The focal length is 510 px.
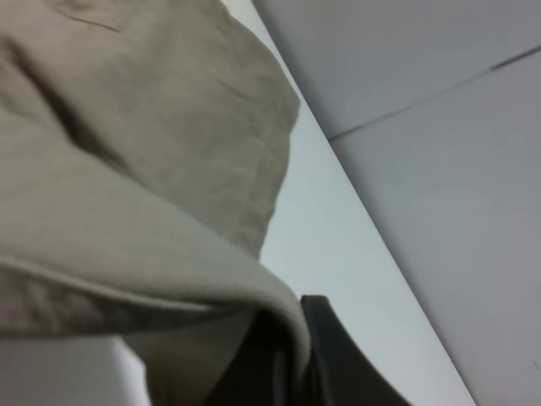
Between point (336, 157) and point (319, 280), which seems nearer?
point (319, 280)

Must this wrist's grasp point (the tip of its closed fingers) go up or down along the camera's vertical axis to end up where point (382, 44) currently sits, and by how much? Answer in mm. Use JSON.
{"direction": "up", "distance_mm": 180}

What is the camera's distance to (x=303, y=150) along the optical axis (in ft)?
1.632

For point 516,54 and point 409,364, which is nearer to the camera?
point 516,54

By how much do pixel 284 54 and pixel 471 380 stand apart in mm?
486

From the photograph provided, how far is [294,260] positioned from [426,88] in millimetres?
206

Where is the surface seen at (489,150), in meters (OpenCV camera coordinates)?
(0.205, -0.049, 0.489)

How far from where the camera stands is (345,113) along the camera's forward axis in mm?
546

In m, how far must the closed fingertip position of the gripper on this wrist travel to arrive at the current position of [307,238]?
0.352

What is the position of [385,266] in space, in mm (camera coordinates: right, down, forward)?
(121, 68, 552)

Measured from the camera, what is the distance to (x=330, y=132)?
56.6 centimetres

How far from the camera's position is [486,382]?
9.6 cm

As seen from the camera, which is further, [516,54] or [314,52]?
[314,52]

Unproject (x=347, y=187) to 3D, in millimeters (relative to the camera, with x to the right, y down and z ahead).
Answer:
(78, -17, 536)

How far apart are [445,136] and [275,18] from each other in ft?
0.685

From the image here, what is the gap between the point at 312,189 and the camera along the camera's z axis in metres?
0.493

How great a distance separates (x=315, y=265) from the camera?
18.57 inches

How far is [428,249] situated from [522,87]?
0.205 m

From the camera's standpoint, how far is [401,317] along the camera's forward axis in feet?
1.816

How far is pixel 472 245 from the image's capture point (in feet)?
1.803

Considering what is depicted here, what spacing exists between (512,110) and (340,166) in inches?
6.55

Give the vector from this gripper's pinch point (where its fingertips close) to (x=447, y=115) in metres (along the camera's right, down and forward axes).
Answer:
(0.164, -0.113, 0.373)

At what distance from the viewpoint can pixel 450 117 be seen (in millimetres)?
492

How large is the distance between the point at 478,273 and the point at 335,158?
20.3 centimetres
